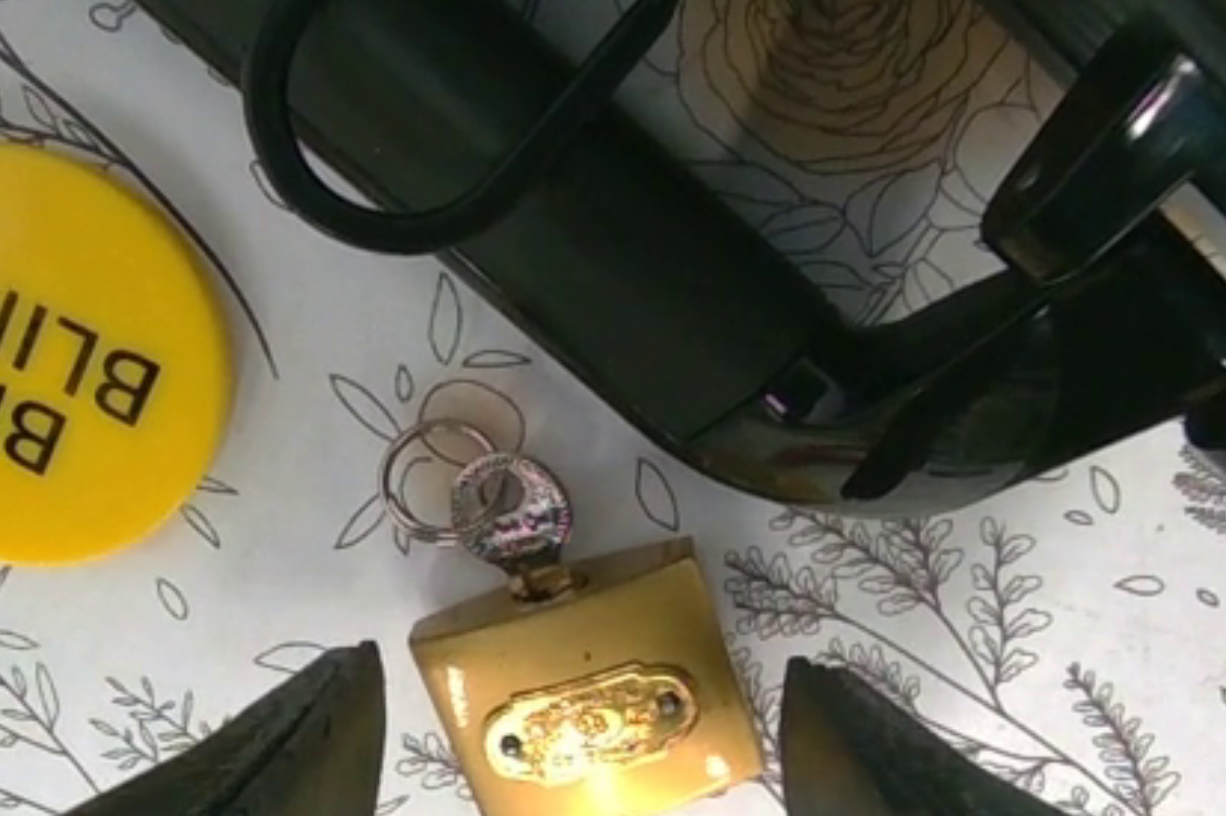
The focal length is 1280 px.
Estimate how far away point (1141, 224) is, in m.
0.10
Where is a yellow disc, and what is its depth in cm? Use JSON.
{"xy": [13, 327], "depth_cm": 14.5}
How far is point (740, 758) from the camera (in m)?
0.16
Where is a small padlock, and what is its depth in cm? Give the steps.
Position in the image: (589, 698)
Opposite edges: (428, 688), (704, 585)
Span in pixels = √((704 - 428)² + (688 - 585)²) = 295 px
True span ≈ 3.5 cm
Distance from the camera = focal length × true span / span in pixels = 1280 × 3.5 / 295 = 15.2 cm
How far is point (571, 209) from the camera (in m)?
0.12
